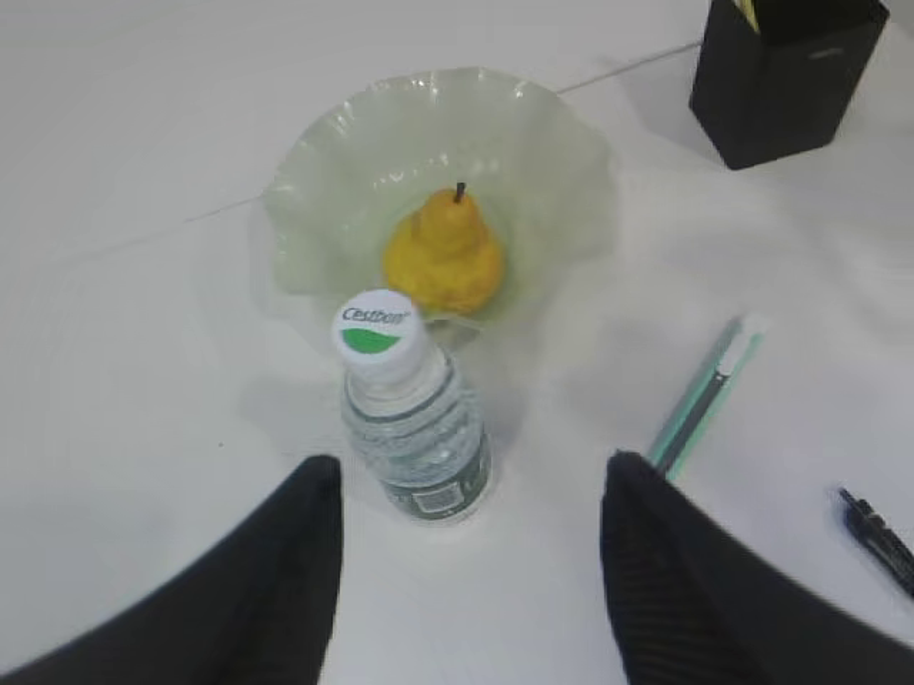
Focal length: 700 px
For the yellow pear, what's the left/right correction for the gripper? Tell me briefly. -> For the yellow pear: 1.3cm left.
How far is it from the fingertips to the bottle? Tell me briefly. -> Roughly 14.9cm.
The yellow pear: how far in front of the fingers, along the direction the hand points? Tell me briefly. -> Roughly 28.6cm ahead of the tips.
